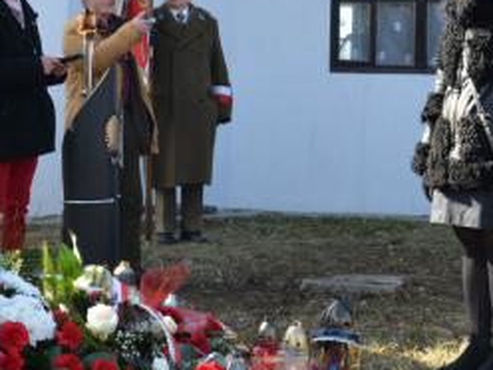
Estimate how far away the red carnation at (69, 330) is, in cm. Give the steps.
Edge pixels: (67, 317), (67, 349)
True size ≈ 10.1 cm
Size in pixels = 349 - 317 = 32 px
Focal length ≈ 1540 px
Depth = focal length · true size / size in pixels = 1540 · 10.1 / 32 = 486.1 cm
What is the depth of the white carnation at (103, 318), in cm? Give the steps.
Edge pixels: (102, 302), (102, 339)
True size ≈ 12.2 cm
Size in pixels = 339 - 302 = 37 px
Depth = focal length · true size / size in pixels = 1540 · 12.2 / 37 = 507.8 cm
